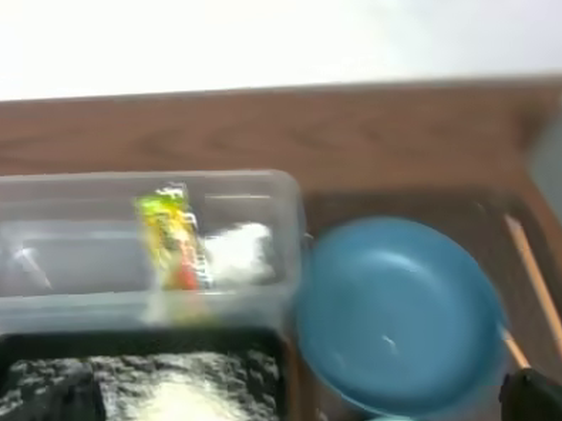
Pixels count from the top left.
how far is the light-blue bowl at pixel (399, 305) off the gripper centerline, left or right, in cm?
10.4 to the right
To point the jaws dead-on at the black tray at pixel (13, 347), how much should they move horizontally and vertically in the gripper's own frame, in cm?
25.7 to the left and 20.2 down
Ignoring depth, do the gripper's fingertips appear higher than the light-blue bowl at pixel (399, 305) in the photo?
no
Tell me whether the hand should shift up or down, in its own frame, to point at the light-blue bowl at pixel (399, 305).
down
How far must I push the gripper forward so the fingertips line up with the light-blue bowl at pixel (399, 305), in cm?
33.1
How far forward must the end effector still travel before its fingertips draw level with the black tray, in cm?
25.3
